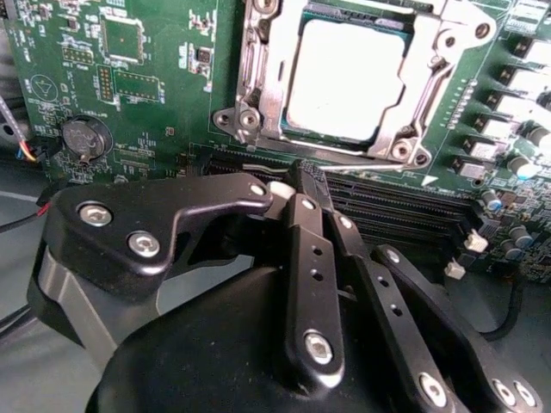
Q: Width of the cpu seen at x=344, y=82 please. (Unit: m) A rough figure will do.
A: 0.04 m
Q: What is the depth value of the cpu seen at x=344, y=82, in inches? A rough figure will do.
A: 5 in
